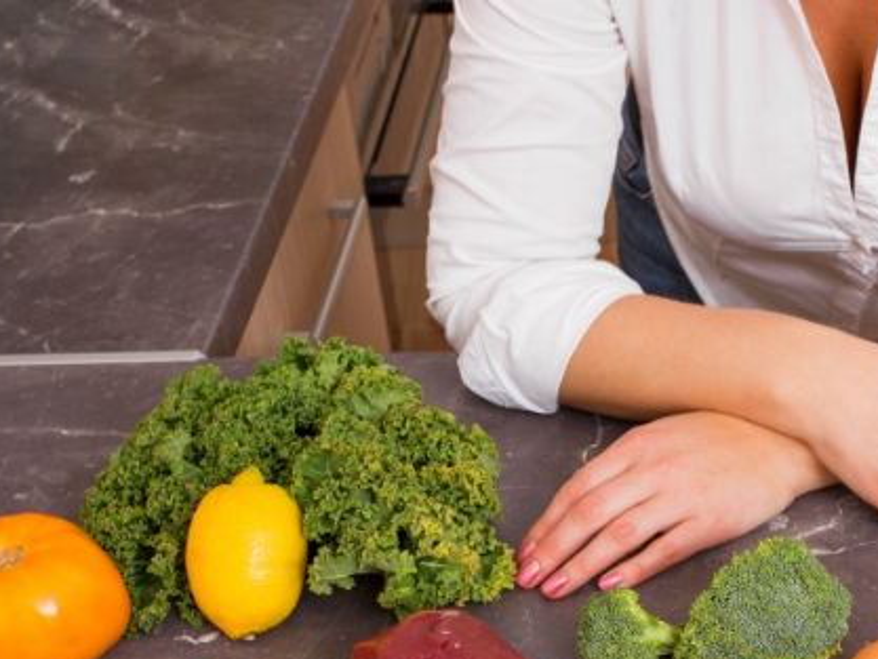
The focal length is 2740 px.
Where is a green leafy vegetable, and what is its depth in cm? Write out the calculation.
Position in the image: (329, 466)
Edges: (106, 470), (493, 491)
Size in the image = sqrt((493 - 106)^2 + (491 - 470)^2) = 388 px
Real size: about 20.8 cm
Depth = focal length * real size / size in the image = 2740 * 20.8 / 388 = 146.9 cm
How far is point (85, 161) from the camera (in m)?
1.945
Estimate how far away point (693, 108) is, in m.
1.747
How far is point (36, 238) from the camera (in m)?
1.846
